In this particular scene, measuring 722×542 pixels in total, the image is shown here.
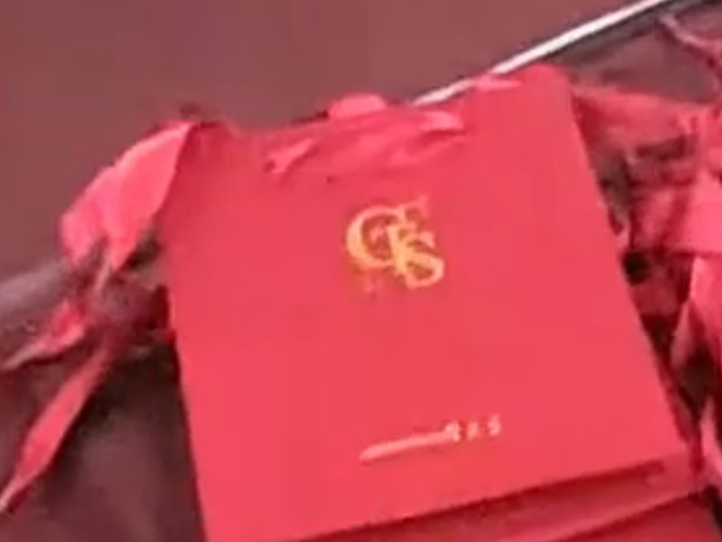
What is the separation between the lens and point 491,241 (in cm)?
52.0

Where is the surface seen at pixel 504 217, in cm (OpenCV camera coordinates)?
(4.6, -1.7, 52.3)

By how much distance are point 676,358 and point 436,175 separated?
97mm

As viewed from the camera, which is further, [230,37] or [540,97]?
[230,37]

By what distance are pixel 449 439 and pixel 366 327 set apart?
0.147 feet

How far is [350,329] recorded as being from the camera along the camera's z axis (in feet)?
1.683

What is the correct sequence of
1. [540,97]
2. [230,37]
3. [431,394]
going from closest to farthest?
[431,394], [540,97], [230,37]

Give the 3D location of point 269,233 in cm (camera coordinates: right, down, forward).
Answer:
(-2.8, -1.2, 52.4)

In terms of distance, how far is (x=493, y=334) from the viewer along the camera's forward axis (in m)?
0.511

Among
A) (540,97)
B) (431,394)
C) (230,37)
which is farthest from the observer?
(230,37)

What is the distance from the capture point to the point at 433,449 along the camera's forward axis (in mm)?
495

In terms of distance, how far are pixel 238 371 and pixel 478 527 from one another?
0.086 metres

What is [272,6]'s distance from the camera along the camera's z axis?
76.7 cm

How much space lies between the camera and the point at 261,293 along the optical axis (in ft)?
1.692

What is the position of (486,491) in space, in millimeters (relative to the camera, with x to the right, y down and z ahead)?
(37, 66, 490)

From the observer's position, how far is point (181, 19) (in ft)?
2.482

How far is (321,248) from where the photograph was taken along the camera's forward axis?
1.713 ft

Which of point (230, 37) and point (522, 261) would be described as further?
point (230, 37)

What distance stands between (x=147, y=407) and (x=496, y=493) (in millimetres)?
118

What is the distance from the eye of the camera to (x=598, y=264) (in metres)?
0.516

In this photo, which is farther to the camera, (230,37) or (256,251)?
(230,37)

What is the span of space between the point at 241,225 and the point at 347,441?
7.9 cm

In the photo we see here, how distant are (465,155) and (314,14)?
253 mm
